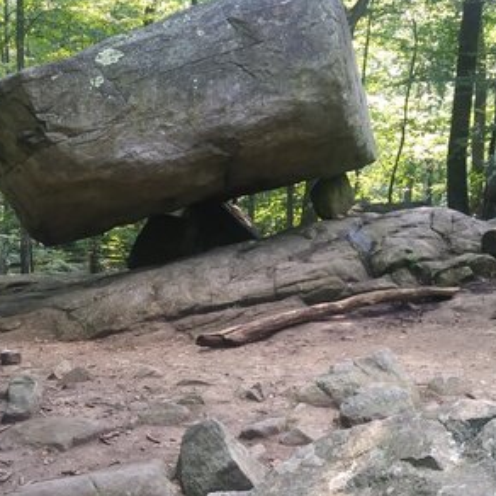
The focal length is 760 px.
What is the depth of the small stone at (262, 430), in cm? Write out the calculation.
Edges: (238, 437), (286, 422)
Real size ~ 31.2 cm
Size in pixels = sqrt((286 - 238)**2 + (437 - 422)**2) = 50 px
Distance from the camera = focal length * real size / size in pixels = 760 * 31.2 / 50 = 474.2 cm
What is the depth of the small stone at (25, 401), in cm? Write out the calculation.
Edges: (22, 375), (22, 421)
Real size ~ 31.9 cm
Size in pixels = 421 - 375 = 46 px
Distance from the camera = focal length * real size / size in pixels = 760 * 31.9 / 46 = 527.0 cm
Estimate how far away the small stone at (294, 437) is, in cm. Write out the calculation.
Edges: (279, 442), (314, 439)
Real size ~ 21.1 cm
Size in pixels = sqrt((314 - 279)**2 + (442 - 439)**2) = 35 px
Distance from the camera = focal length * real size / size in pixels = 760 * 21.1 / 35 = 458.2 cm
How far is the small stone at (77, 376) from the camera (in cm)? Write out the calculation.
Edges: (59, 383), (90, 372)
Real size ~ 26.5 cm
Size in pixels = sqrt((90 - 59)**2 + (383 - 372)**2) = 33 px
Distance from the camera = focal length * real size / size in pixels = 760 * 26.5 / 33 = 610.3 cm
